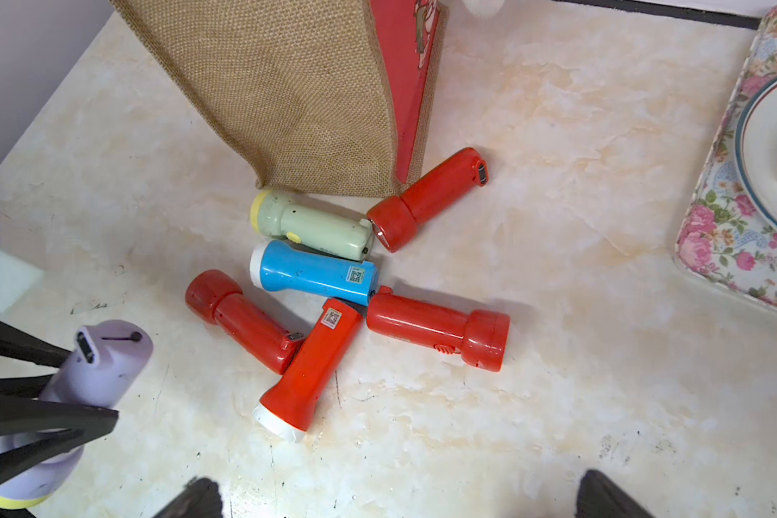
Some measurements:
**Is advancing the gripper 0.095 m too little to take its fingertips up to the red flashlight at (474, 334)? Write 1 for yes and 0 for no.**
1

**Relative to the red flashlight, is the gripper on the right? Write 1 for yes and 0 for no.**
0

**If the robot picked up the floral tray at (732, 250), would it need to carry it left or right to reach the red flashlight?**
Left.

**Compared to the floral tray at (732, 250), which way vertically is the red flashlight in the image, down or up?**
Down.

